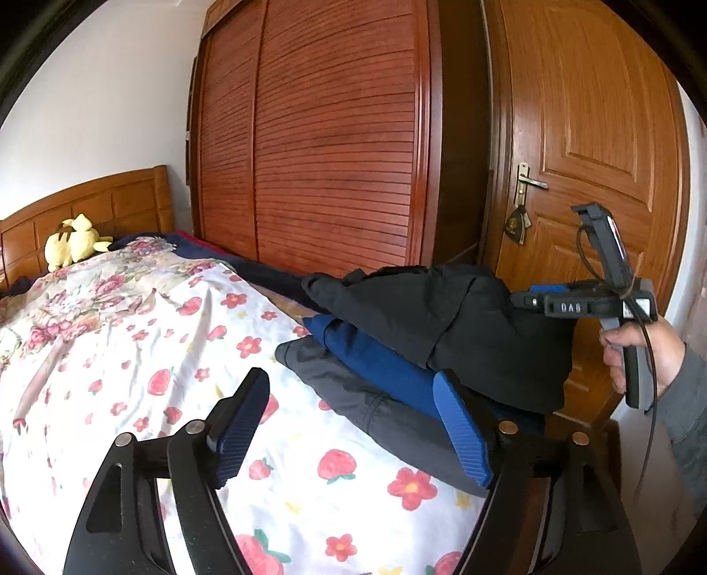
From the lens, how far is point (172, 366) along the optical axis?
1.462ft

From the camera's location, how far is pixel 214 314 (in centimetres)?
58.2

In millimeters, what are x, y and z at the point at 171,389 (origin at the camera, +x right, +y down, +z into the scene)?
(-324, 152, 398)

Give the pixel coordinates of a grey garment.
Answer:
(354, 398)

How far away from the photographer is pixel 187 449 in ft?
0.201

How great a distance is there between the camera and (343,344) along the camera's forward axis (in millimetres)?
337

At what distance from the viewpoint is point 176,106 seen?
1.325 metres

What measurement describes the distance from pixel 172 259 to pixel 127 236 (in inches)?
23.54

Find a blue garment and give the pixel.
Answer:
(376, 358)

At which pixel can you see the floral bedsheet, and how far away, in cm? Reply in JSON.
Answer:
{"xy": [133, 345], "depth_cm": 48.9}

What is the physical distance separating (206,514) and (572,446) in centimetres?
10.0

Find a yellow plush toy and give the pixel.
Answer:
(75, 241)

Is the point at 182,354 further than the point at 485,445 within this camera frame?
Yes

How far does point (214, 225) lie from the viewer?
50.21 inches

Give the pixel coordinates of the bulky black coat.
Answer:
(442, 319)

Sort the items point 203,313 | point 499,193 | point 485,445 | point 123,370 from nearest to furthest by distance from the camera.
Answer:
1. point 485,445
2. point 123,370
3. point 203,313
4. point 499,193

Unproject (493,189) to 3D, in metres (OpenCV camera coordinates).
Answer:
(0.502, -0.412, 0.887)

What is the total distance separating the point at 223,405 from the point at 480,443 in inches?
3.26

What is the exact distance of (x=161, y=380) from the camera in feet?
1.352

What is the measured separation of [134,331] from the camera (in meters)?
0.538

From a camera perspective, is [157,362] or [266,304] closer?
[157,362]

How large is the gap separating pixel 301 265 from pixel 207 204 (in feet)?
2.746

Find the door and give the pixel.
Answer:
(597, 133)
